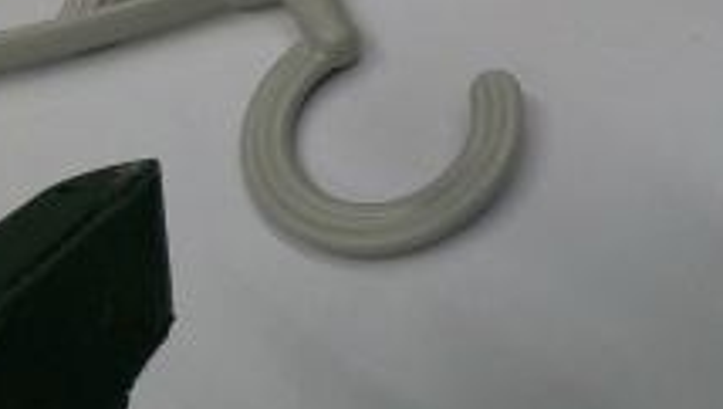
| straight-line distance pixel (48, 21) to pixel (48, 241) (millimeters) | 143 |
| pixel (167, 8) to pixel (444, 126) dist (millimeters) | 82 |
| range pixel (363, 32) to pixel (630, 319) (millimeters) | 99 |
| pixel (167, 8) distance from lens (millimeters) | 196 |
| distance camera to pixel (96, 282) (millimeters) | 77 |
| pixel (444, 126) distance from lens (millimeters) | 171 |
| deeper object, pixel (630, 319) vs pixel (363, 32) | pixel (363, 32) |
